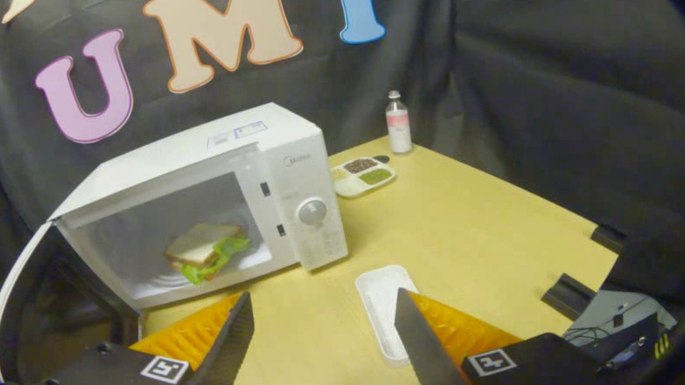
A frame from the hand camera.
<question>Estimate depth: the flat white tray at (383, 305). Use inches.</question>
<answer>13.6</answer>
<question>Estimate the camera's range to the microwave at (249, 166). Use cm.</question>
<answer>32.9</answer>
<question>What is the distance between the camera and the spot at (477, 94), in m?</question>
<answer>0.841</answer>
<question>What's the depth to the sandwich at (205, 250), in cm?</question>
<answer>38.5</answer>
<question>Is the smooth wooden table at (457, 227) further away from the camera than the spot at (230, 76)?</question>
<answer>nope</answer>
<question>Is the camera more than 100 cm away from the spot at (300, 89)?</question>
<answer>nope</answer>
